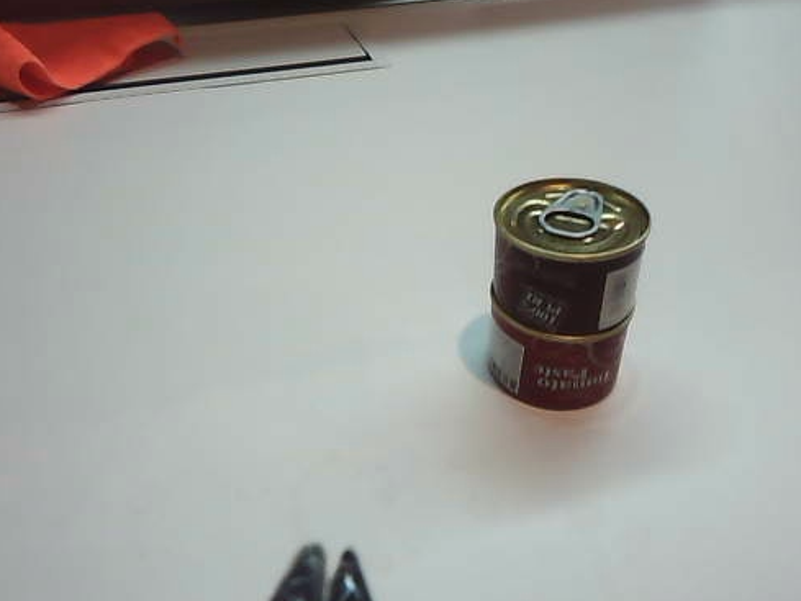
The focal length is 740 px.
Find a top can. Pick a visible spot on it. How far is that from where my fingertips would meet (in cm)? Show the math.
Where the fingertips would meet: pixel (329, 578), depth ~ 9.5 cm
Top can: pixel (569, 220), depth ~ 26.2 cm
Forward = object depth - fingertip depth = 26.2 - 9.5 = 16.7 cm
Right of the fingertips ~ 6.8 cm
Down from the fingertips ~ -5.9 cm
Distance = sqrt(forward**2 + right**2 + down**2) = sqrt(16.7**2 + 6.8**2 + (-5.9)**2) = 19.0 cm
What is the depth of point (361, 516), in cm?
24.7
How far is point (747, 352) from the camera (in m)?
0.311
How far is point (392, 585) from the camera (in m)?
0.227
